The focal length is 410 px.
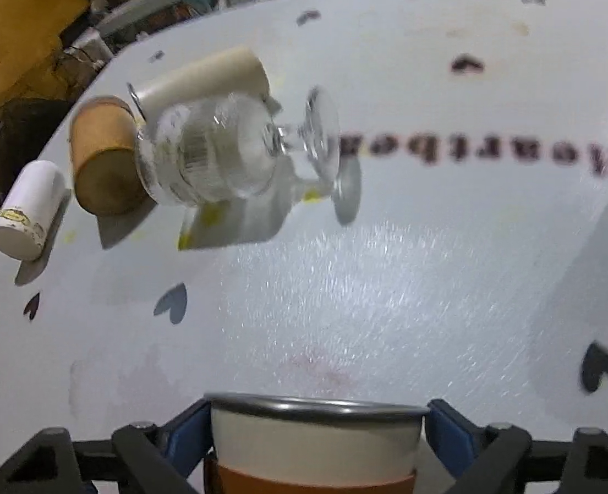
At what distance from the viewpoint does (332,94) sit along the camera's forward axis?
0.323 metres

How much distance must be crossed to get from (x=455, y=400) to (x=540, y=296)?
0.222ft

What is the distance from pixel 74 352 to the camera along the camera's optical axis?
0.276 meters

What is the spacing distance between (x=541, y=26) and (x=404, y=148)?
0.215 metres

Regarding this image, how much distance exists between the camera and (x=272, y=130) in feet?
0.830

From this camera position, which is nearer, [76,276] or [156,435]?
[156,435]

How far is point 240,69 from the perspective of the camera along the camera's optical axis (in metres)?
0.307

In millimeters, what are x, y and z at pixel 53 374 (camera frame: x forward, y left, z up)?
(274, 204, -95)

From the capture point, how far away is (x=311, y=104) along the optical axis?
0.726 ft

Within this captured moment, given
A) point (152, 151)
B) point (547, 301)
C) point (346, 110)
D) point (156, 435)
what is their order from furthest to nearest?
point (346, 110) > point (152, 151) > point (547, 301) > point (156, 435)

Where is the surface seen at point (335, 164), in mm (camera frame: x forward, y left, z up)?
(265, -20, 55)

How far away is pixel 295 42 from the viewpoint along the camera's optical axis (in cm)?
40.2

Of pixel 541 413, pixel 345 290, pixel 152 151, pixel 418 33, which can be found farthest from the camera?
pixel 418 33

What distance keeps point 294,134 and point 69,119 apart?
507mm

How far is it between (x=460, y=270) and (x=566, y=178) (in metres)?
0.093

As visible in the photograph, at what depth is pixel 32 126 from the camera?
32.53 inches

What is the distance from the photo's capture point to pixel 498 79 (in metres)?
0.270

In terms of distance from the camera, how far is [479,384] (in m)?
0.167

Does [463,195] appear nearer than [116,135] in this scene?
Yes

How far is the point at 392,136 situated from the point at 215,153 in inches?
4.66

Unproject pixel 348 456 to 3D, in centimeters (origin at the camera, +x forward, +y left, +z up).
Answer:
(9.4, -1.1, -5.3)

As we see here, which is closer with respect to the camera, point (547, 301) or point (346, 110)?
point (547, 301)

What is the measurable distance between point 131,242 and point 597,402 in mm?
332
